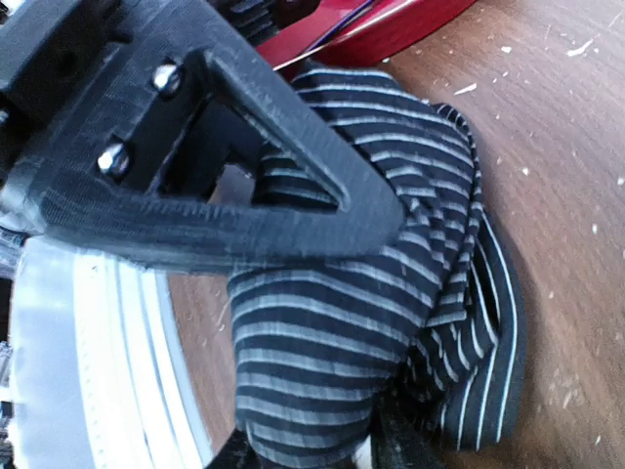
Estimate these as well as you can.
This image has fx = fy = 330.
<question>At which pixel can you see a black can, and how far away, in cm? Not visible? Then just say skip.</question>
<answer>skip</answer>
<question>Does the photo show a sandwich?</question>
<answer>No</answer>
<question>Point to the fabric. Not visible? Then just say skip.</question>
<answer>column 332, row 322</answer>
